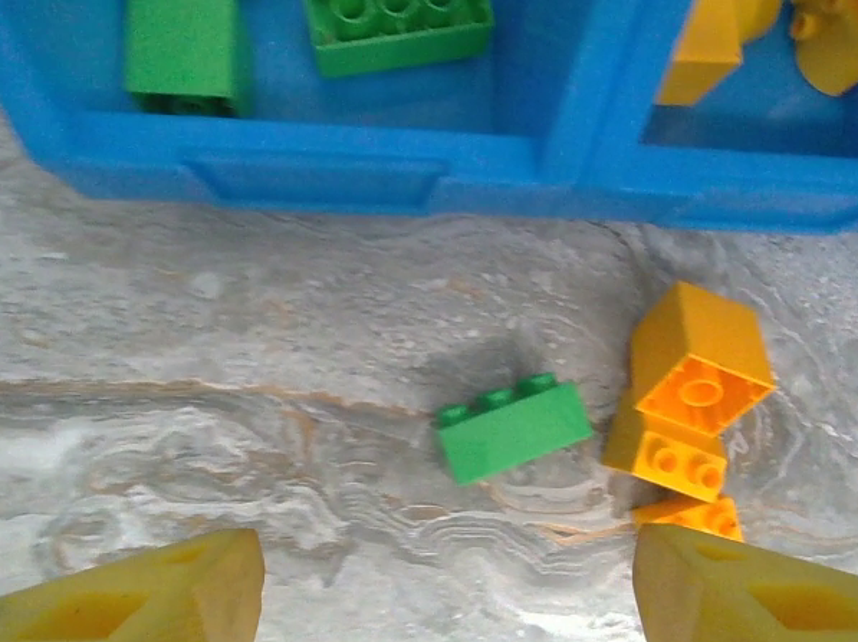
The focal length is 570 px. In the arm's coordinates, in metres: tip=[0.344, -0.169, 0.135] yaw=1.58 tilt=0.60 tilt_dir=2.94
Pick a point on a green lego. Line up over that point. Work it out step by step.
Green lego: pixel (515, 424)
Spot straight below the gripper: (401, 484)
Error right in the picture ≈ 0.034 m
Error up in the picture ≈ 0.022 m
Picture right, in the arm's axes = (cos(yaw), sin(yaw)) = (cos(1.58), sin(1.58)) = (-0.009, 1.000)
Picture up, in the arm's axes = (-sin(yaw), cos(yaw)) = (-1.000, -0.009)
Move = error right · picture right + error up · picture up = 0.034 · (-0.009, 1.000) + 0.022 · (-1.000, -0.009) = (-0.022, 0.034) m
New position = tip + move = (0.344, -0.169) + (-0.022, 0.034) = (0.322, -0.135) m
Length of the move = √((-0.022)² + 0.034²) = 0.040 m
Already lined up (within 0.02 m)? 0.040 ≥ 0.02, so no
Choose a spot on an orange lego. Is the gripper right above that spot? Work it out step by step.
Orange lego: pixel (653, 448)
Spot straight below the gripper: (401, 484)
Error right in the picture ≈ 0.083 m
Error up in the picture ≈ 0.013 m
Picture right, in the arm's axes = (cos(yaw), sin(yaw)) = (cos(1.58), sin(1.58)) = (-0.009, 1.000)
Picture up, in the arm's axes = (-sin(yaw), cos(yaw)) = (-1.000, -0.009)
Move = error right · picture right + error up · picture up = 0.083 · (-0.009, 1.000) + 0.013 · (-1.000, -0.009) = (-0.014, 0.083) m
New position = tip + move = (0.344, -0.169) + (-0.014, 0.083) = (0.330, -0.086) m
Length of the move = √((-0.014)² + 0.083²) = 0.084 m
Lined up (within 0.02 m)? 0.084 ≥ 0.02, so no
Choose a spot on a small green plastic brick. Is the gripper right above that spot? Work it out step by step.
Small green plastic brick: pixel (360, 36)
Spot straight below the gripper: (401, 484)
Error right in the picture ≈ -0.019 m
Error up in the picture ≈ 0.159 m
Picture right, in the arm's axes = (cos(yaw), sin(yaw)) = (cos(1.58), sin(1.58)) = (-0.009, 1.000)
Picture up, in the arm's axes = (-sin(yaw), cos(yaw)) = (-1.000, -0.009)
Move = error right · picture right + error up · picture up = -0.019 · (-0.009, 1.000) + 0.159 · (-1.000, -0.009) = (-0.159, -0.020) m
New position = tip + move = (0.344, -0.169) + (-0.159, -0.020) = (0.185, -0.189) m
Length of the move = √((-0.159)² + (-0.020)²) = 0.160 m
Lined up (within 0.02 m)? 0.160 ≥ 0.02, so no
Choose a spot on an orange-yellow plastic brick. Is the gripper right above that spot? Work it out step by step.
Orange-yellow plastic brick: pixel (700, 366)
Spot straight below the gripper: (401, 484)
Error right in the picture ≈ 0.096 m
Error up in the picture ≈ 0.041 m
Picture right, in the arm's axes = (cos(yaw), sin(yaw)) = (cos(1.58), sin(1.58)) = (-0.009, 1.000)
Picture up, in the arm's axes = (-sin(yaw), cos(yaw)) = (-1.000, -0.009)
Move = error right · picture right + error up · picture up = 0.096 · (-0.009, 1.000) + 0.041 · (-1.000, -0.009) = (-0.042, 0.096) m
New position = tip + move = (0.344, -0.169) + (-0.042, 0.096) = (0.302, -0.073) m
Length of the move = √((-0.042)² + 0.096²) = 0.105 m
Lined up (within 0.02 m)? 0.105 ≥ 0.02, so no
